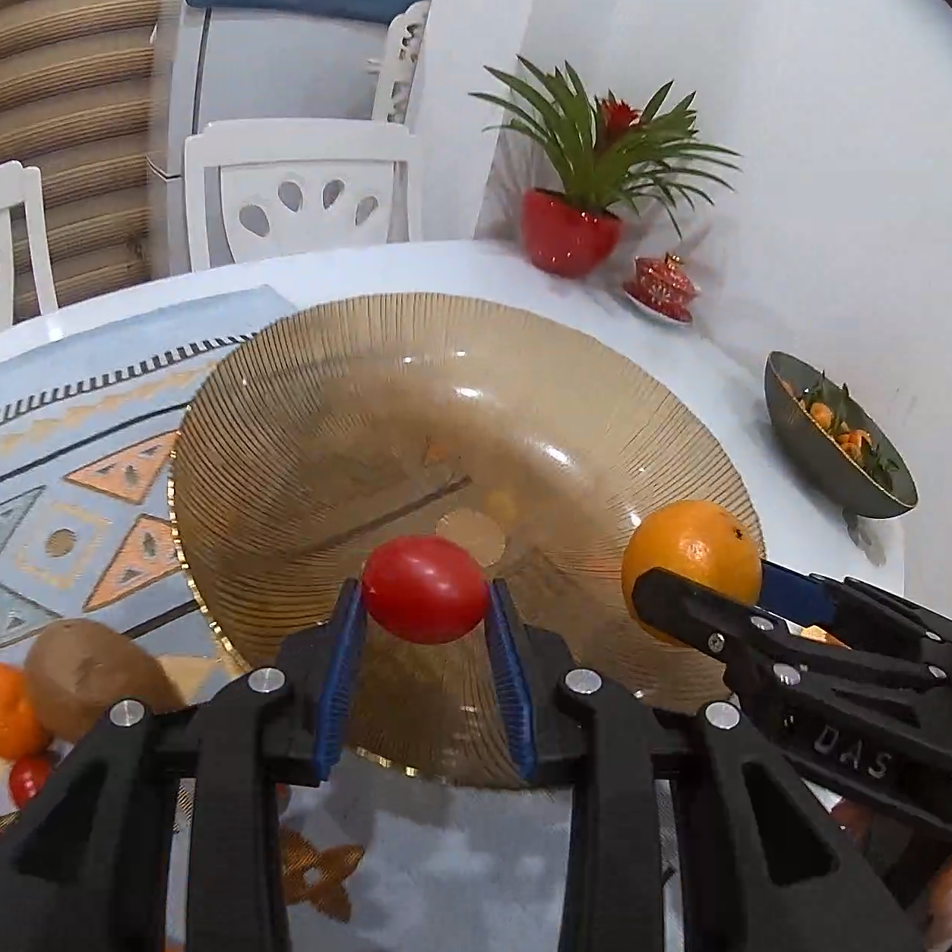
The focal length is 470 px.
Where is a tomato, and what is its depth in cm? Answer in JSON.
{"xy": [424, 588], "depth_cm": 10.8}
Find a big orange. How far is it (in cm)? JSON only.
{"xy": [694, 540], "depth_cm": 13.3}
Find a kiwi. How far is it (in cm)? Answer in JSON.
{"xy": [82, 667], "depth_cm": 11.7}
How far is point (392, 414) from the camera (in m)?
0.281
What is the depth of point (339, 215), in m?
0.599
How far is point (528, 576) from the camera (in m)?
0.234
